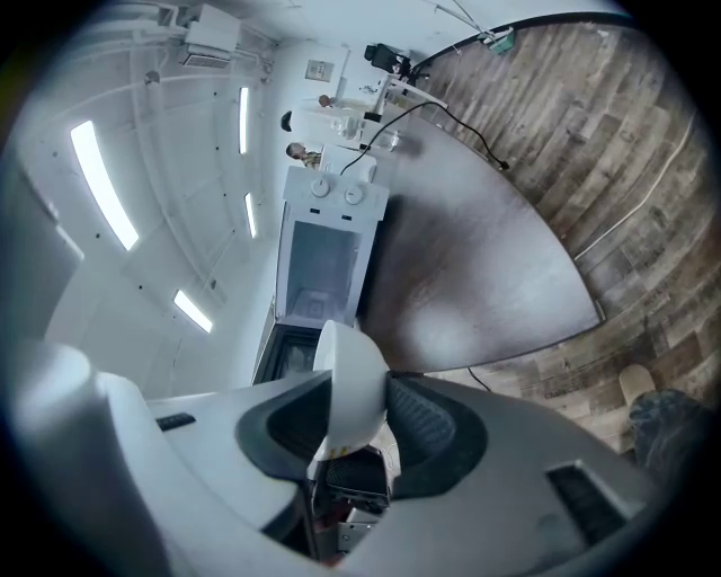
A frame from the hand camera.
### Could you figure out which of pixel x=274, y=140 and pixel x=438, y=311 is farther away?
pixel x=274, y=140

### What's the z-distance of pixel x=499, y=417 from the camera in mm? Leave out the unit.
41

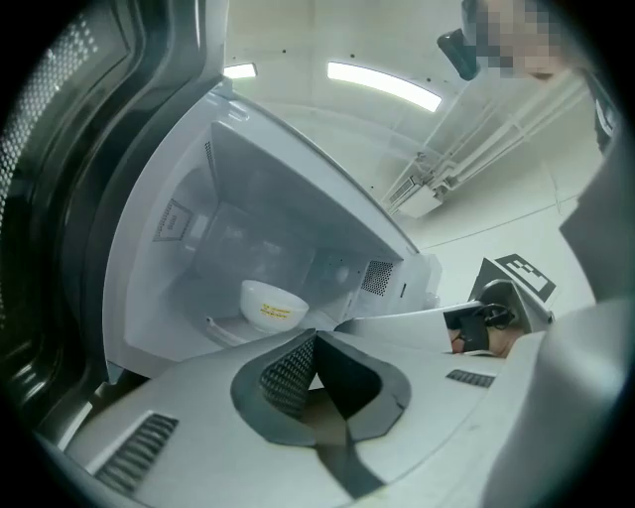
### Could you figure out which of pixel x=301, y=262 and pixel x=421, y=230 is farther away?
pixel x=421, y=230

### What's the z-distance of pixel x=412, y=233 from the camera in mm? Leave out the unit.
3208

